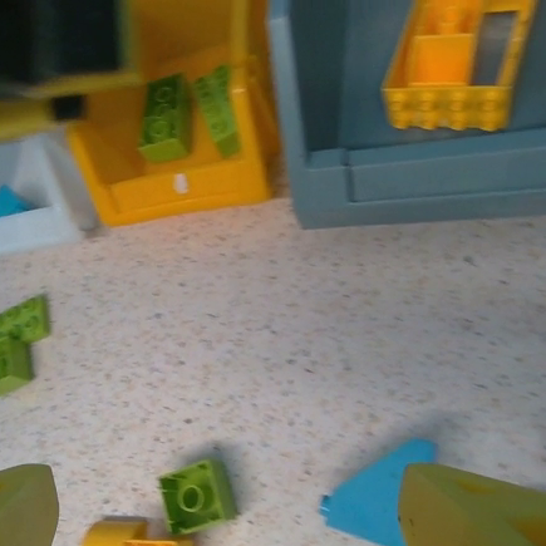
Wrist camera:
If one arm comes in from the left edge of the photo and another from the right, which arm is nearer to the grey bin seen at (360,170), right or left?
Right.
In a left-to-right mirrored copy of this picture, which half holds the part of the grey bin seen at (360,170): right or left?
Left.
